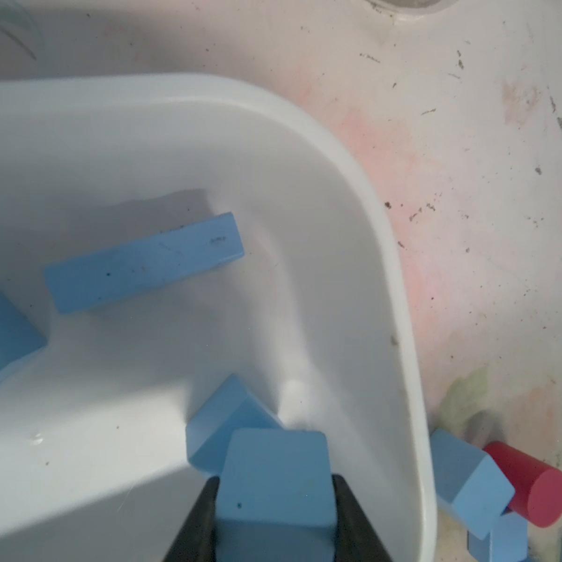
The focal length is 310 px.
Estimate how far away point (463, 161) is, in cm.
16.8
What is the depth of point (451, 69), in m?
0.162
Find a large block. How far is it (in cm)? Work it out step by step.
Pixel: (258, 518)
Opposite edges: (217, 495), (334, 495)
Span in pixels = 334 - 217 = 117 px
Physical span ≈ 2.9 cm
Depth = focal length × physical span / span in pixels = 310 × 2.9 / 117 = 7.7 cm
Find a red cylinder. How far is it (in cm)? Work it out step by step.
Pixel: (539, 483)
Opposite edges: (510, 508), (534, 457)
Span in pixels = √((534 - 510)² + (508 - 457)²) = 56 px
Physical span ≈ 2.8 cm
Depth = focal length × physical span / span in pixels = 310 × 2.8 / 56 = 15.5 cm
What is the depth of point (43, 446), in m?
0.115
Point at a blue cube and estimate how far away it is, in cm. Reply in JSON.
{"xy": [473, 488], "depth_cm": 15.0}
